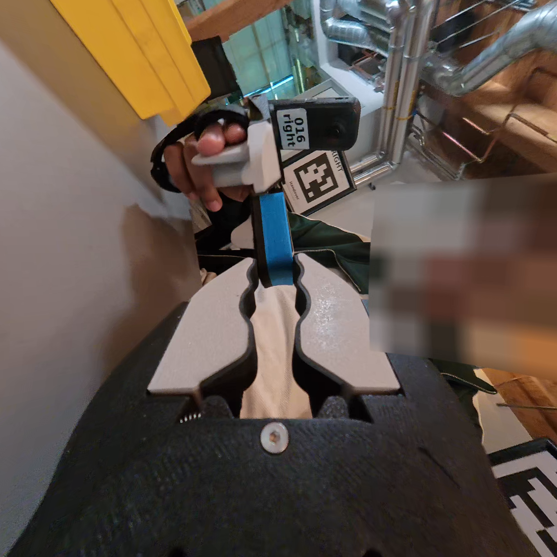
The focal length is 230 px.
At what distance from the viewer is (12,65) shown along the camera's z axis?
14.8 centimetres

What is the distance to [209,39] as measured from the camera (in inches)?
78.91

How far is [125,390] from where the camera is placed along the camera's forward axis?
0.207ft

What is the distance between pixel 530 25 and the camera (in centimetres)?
141.0

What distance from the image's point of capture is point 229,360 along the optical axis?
2.78 inches

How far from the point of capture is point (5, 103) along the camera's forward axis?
0.133 m

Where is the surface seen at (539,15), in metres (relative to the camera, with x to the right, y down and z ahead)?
(1.525, -1.541, 1.368)

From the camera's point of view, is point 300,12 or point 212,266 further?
point 300,12

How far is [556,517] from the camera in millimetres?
475

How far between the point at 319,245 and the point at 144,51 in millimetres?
389

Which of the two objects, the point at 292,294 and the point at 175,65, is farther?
the point at 292,294

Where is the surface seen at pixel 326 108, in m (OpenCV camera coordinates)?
(0.045, -0.159, 0.218)

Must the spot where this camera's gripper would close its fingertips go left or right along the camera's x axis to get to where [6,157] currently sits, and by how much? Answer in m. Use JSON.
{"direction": "left", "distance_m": 0.139}

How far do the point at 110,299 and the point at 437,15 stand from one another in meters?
3.833

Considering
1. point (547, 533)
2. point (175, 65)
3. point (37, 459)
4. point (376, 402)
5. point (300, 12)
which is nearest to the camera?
point (376, 402)

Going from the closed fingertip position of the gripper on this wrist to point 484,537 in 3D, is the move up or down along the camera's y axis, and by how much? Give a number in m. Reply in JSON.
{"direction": "down", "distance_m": 0.051}

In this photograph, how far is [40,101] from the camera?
0.159 metres

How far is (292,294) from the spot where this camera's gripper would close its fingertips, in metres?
0.260

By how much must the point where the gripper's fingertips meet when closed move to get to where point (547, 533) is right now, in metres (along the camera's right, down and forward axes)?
(0.536, 0.517, 0.320)

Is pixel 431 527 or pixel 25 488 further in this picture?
pixel 25 488

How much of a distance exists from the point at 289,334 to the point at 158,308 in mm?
197

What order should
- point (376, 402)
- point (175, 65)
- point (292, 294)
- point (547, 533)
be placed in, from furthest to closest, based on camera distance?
point (547, 533)
point (292, 294)
point (175, 65)
point (376, 402)

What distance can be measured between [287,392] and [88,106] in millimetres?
369

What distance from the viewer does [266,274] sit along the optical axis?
13.3cm

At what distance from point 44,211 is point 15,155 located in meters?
0.032

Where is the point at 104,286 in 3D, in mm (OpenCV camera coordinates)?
(-109, 5, 146)

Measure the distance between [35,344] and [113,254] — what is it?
8.1 centimetres
